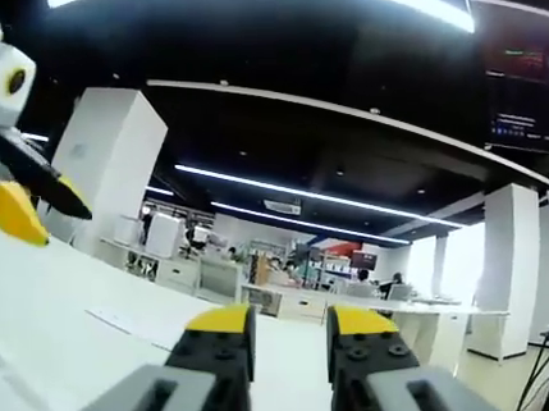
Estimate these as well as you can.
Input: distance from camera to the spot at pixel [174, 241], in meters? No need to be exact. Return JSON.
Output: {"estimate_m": 2.55}
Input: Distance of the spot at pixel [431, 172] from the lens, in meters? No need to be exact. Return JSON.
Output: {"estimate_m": 3.53}
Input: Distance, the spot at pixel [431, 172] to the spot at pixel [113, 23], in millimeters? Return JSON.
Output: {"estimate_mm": 4658}
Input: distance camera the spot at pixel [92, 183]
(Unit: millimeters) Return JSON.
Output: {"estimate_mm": 2557}
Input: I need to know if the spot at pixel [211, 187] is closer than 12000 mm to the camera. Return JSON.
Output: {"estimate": true}
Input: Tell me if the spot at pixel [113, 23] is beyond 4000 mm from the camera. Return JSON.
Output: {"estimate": false}
